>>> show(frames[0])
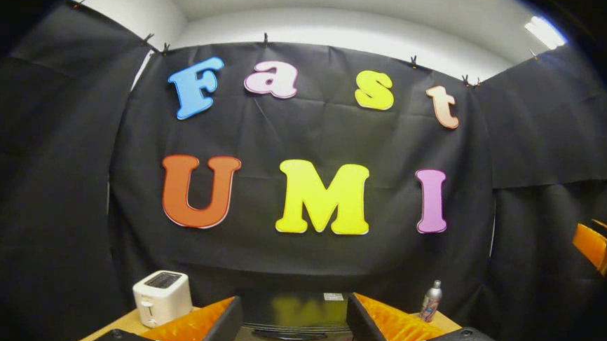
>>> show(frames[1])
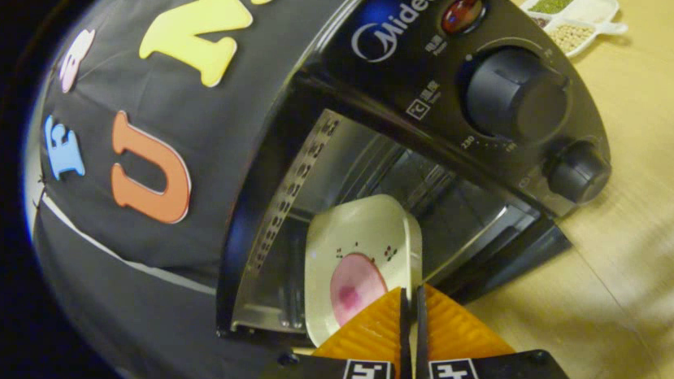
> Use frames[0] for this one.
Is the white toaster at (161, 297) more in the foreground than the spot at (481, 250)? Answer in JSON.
{"estimate": true}
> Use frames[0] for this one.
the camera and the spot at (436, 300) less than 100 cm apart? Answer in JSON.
{"estimate": true}
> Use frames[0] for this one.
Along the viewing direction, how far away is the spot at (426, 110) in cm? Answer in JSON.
{"estimate_cm": 87.8}
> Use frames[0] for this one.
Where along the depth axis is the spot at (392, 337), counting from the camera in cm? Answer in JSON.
{"estimate_cm": 7.0}
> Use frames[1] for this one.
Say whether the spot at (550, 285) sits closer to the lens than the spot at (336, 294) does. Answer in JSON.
{"estimate": true}
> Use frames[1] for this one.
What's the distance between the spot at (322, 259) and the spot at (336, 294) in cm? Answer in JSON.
{"estimate_cm": 3.9}
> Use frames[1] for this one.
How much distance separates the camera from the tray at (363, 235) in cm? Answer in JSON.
{"estimate_cm": 18.9}
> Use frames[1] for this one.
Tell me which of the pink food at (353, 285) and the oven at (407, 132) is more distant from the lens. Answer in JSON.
{"estimate": "pink food"}
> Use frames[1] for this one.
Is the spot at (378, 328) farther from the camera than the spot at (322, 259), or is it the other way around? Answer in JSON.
{"estimate": "spot at (322, 259)"}
